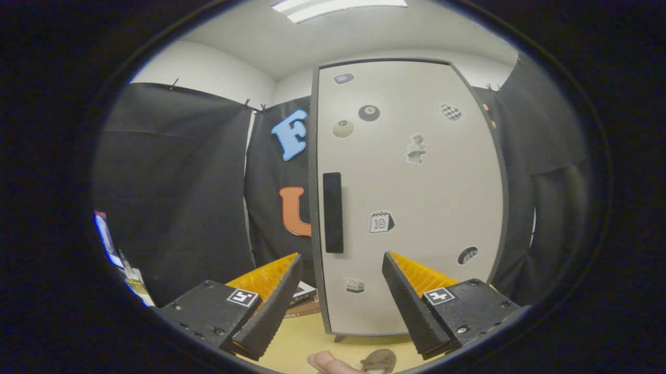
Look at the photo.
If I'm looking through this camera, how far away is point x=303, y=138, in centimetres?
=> Roughly 98.4 centimetres.
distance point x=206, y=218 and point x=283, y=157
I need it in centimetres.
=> Best guess: 65.7 centimetres.
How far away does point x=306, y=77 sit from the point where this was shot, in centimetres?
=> The camera is 147.8 centimetres from point x=306, y=77.
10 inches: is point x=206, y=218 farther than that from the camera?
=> Yes.
